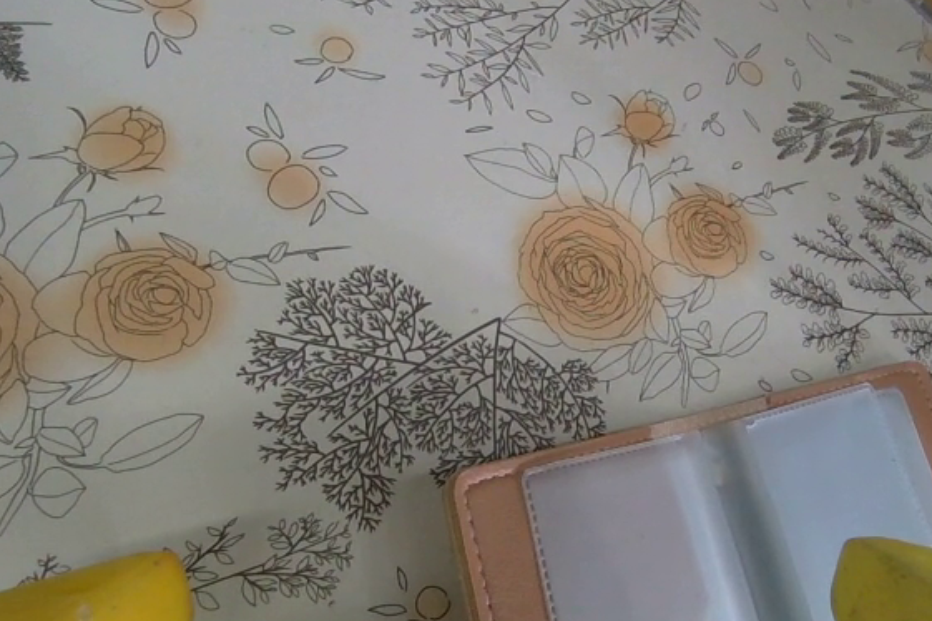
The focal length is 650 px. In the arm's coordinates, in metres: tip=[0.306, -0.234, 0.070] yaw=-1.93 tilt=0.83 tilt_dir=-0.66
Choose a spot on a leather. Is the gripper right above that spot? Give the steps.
Leather: pixel (485, 497)
Spot straight below the gripper: (436, 573)
Gap right in the picture ≈ 0.009 m
Gap up in the picture ≈ 0.016 m
Picture right, in the arm's axes = (cos(yaw), sin(yaw)) = (cos(-1.93), sin(-1.93)) = (-0.352, -0.936)
Picture up, in the arm's axes = (-sin(yaw), cos(yaw)) = (0.936, -0.352)
Move = gap right · picture right + gap up · picture up = 0.009 · (-0.352, -0.936) + 0.016 · (0.936, -0.352) = (0.012, -0.014) m
Goal = tip + move = (0.306, -0.234) + (0.012, -0.014) = (0.318, -0.248) m
Length of the move = √(0.012² + (-0.014)²) = 0.018 m
Lined up (within 0.02 m)? 0.018 < 0.02, so yes
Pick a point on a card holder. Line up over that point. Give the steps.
Card holder: pixel (648, 565)
Spot straight below the gripper: (436, 573)
Gap right in the picture ≈ 0.051 m
Gap up in the picture ≈ 0.001 m
Picture right, in the arm's axes = (cos(yaw), sin(yaw)) = (cos(-1.93), sin(-1.93)) = (-0.352, -0.936)
Picture up, in the arm's axes = (-sin(yaw), cos(yaw)) = (0.936, -0.352)
Move = gap right · picture right + gap up · picture up = 0.051 · (-0.352, -0.936) + 0.001 · (0.936, -0.352) = (-0.017, -0.048) m
Goal = tip + move = (0.306, -0.234) + (-0.017, -0.048) = (0.289, -0.282) m
Length of the move = √((-0.017)² + (-0.048)²) = 0.051 m
Already lined up (within 0.02 m)? 0.051 ≥ 0.02, so no
